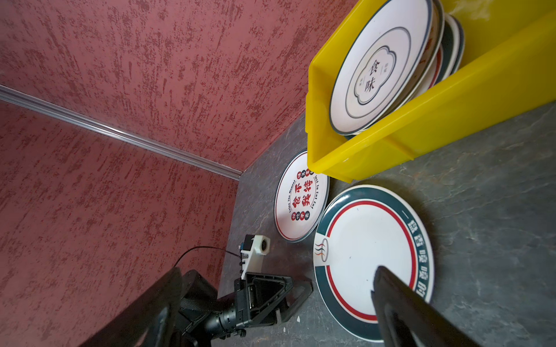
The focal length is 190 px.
Aiming the end effector at the plastic bin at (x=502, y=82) requires, in the camera image, a move up.
Relative to the gripper, the white plate at (x=371, y=232) is on the right.
In this image, the top plate at (x=379, y=65) sits on the gripper's right.
Measured against the claw, the plastic bin lies right.
The forward distance from the fingertips along the tool axis to the plastic bin is 0.096 metres.
